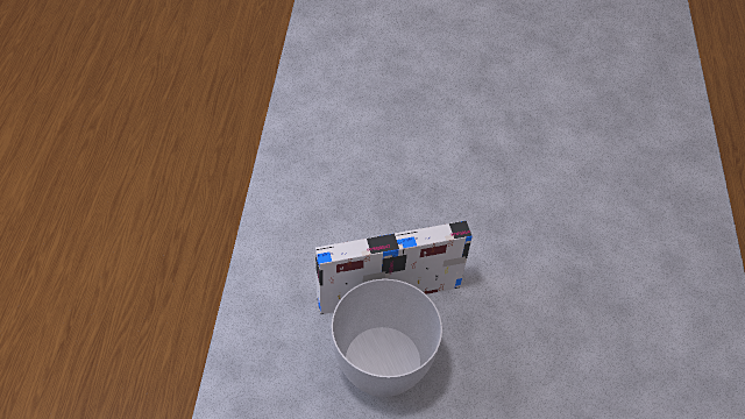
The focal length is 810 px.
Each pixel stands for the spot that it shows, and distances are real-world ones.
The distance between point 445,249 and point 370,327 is 6.3in.
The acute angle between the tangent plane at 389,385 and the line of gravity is 5°.
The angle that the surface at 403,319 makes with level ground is 74°.
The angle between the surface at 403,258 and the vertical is 0°.
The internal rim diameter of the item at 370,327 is 5.6in.
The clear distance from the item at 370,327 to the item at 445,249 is 0.9in.
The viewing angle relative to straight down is 37°.
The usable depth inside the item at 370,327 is 3.9in.
